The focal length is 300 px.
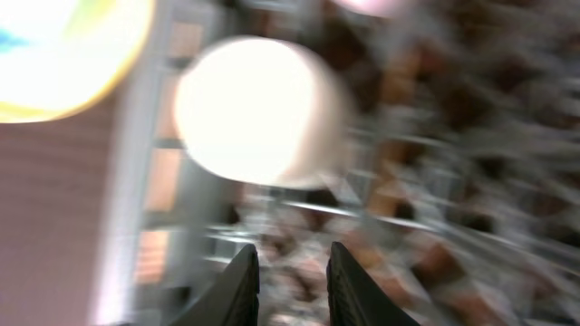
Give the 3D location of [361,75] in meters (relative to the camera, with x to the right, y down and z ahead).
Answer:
(0.050, -0.058, 0.199)

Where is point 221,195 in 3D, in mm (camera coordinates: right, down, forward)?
(-46, 24, 207)

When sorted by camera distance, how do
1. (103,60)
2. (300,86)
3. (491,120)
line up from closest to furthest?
(300,86)
(491,120)
(103,60)

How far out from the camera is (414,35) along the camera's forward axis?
0.633ft

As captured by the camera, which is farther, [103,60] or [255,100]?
[103,60]

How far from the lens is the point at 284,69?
0.357ft

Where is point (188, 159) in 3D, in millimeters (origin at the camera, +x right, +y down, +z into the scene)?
(-54, -1, 160)

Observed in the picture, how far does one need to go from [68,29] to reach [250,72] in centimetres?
19.3

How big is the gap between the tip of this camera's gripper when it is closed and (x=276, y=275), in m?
0.123

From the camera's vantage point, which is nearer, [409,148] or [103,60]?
[409,148]

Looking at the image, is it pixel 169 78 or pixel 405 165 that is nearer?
pixel 169 78

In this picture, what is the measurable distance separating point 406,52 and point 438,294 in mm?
163

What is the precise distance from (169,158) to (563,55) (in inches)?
9.48

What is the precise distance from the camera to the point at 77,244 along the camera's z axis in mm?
230

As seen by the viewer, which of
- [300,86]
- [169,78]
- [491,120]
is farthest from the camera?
[491,120]

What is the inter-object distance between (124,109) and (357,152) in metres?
0.178

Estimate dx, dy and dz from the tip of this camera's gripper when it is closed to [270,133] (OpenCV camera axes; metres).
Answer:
(-0.006, -0.045, 0.016)

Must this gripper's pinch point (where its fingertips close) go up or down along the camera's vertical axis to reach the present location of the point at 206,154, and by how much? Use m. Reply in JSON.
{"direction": "up", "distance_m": 0.038}

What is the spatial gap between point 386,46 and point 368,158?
0.248 feet

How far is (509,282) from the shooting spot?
0.188m

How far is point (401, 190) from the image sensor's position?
0.195 meters

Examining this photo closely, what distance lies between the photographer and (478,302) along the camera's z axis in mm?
193

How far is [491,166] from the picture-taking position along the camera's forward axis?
19.1 centimetres

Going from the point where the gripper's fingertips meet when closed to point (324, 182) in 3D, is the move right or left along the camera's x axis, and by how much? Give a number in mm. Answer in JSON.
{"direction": "right", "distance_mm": 26}

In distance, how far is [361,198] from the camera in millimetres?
197

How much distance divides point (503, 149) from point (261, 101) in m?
0.167

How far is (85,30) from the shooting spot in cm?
21.5
